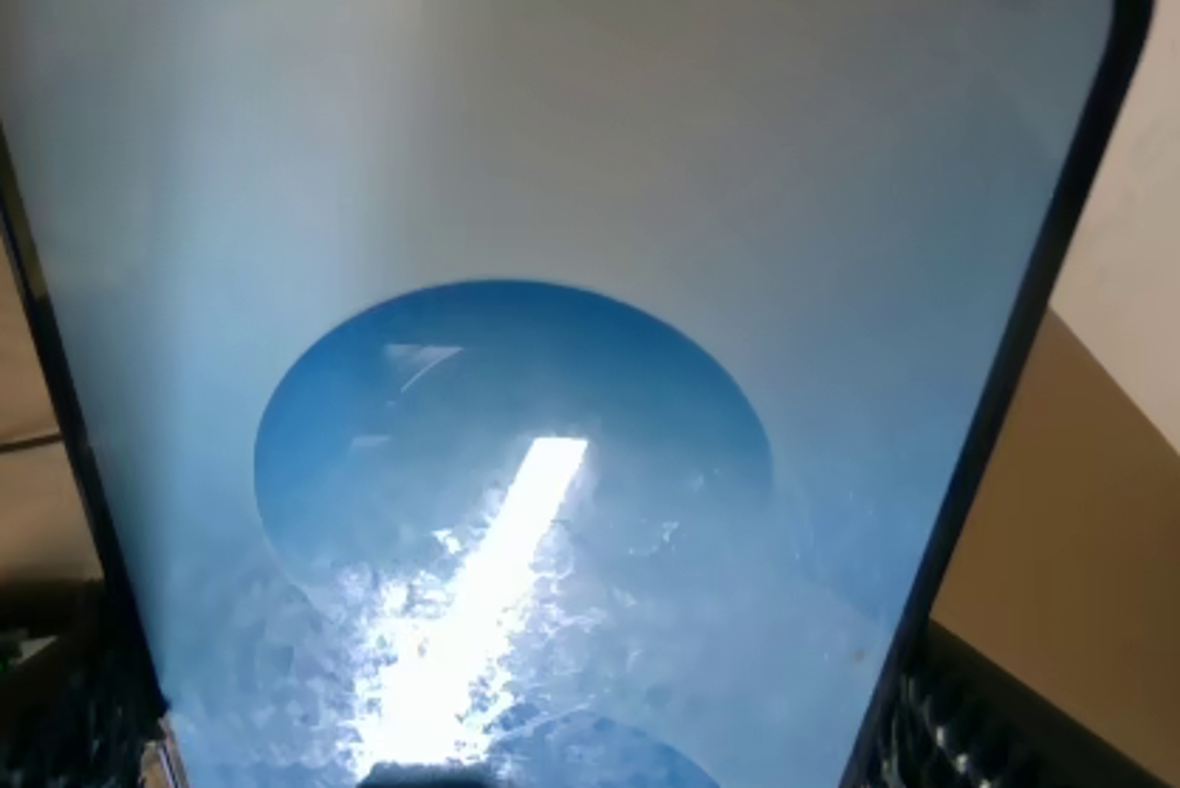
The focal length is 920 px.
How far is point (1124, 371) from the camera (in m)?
0.841
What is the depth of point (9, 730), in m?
0.069
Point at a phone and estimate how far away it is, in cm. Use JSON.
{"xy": [540, 162], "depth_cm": 6.4}
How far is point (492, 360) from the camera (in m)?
0.072
